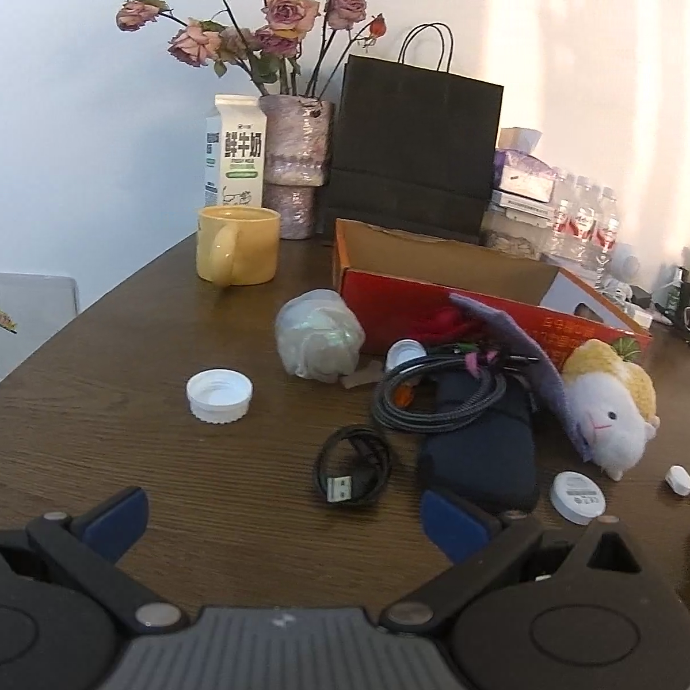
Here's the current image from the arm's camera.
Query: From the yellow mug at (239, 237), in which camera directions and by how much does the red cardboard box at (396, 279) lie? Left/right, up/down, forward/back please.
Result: 13.6 centimetres to the right, 7.5 centimetres down, 11.9 centimetres back
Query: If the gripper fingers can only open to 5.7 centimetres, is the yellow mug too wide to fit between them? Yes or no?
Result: yes
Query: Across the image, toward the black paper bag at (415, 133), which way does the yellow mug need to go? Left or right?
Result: right
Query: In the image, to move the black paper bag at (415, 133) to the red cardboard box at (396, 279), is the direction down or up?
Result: down
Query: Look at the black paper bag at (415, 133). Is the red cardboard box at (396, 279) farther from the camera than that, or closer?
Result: closer
